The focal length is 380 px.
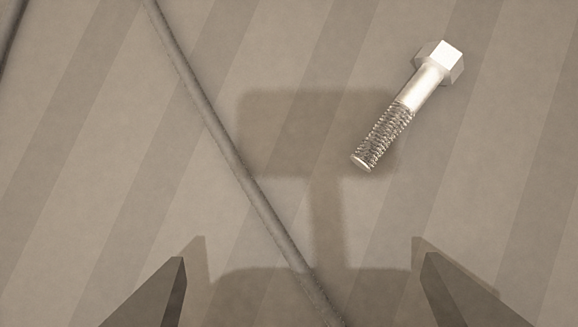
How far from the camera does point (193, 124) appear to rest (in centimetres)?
19.1

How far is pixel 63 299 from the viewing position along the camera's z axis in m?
0.181

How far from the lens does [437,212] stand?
7.05 inches

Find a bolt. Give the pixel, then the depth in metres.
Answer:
(429, 74), 0.174 metres

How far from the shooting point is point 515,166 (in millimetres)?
181

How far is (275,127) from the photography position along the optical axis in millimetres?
189

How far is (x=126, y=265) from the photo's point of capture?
18.2 cm

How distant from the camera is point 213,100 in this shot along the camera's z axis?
0.632 feet

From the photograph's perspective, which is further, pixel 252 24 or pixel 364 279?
pixel 252 24

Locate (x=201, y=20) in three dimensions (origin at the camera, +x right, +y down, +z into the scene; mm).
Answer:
(-46, -75, 200)

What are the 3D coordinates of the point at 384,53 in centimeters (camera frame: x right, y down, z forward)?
(4.8, -5.5, 19.2)

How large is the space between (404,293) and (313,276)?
0.139 ft

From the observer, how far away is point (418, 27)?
194 millimetres

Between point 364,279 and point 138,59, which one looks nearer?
point 364,279

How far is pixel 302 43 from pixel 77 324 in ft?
0.571

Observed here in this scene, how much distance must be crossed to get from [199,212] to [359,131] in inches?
3.44

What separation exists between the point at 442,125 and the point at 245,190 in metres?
0.100

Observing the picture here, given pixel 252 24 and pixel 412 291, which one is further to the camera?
pixel 252 24
